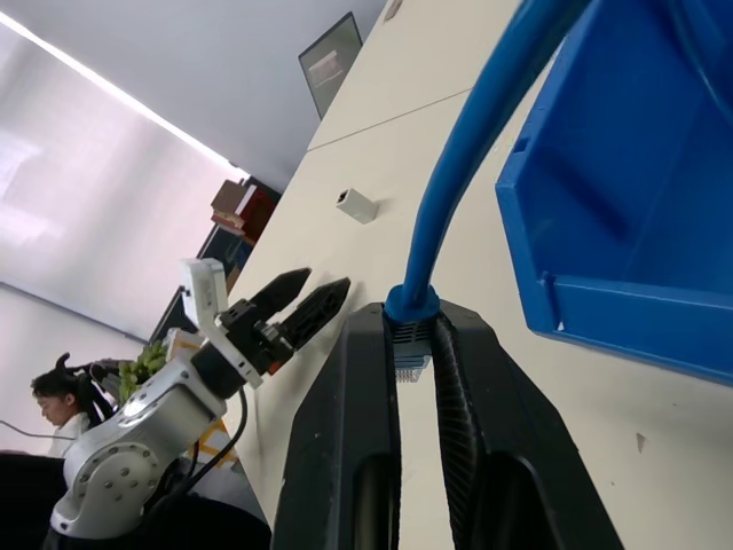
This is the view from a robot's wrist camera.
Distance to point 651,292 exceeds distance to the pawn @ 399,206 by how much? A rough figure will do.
Not found

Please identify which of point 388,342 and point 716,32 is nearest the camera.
Point 388,342

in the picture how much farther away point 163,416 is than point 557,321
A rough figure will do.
0.17 metres

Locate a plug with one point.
412,344

